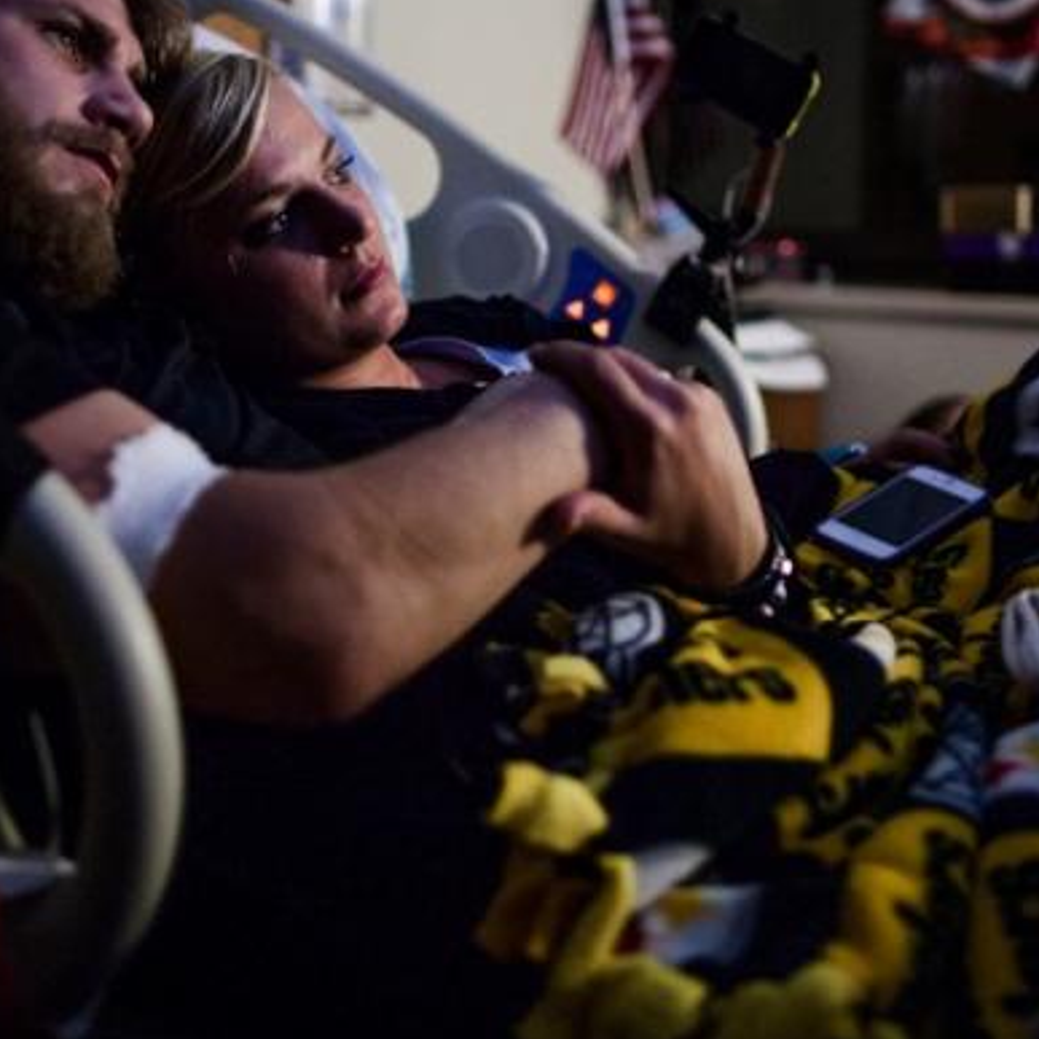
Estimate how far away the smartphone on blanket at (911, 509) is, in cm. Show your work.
Endpoints: (814, 533), (986, 491)
True size ~ 14.1 cm
Apparent size = sqrt((986 - 814)**2 + (533 - 491)**2) = 177 px
Focal length ~ 1540 px
Depth = focal length * true size / apparent size = 1540 * 14.1 / 177 = 122.7 cm
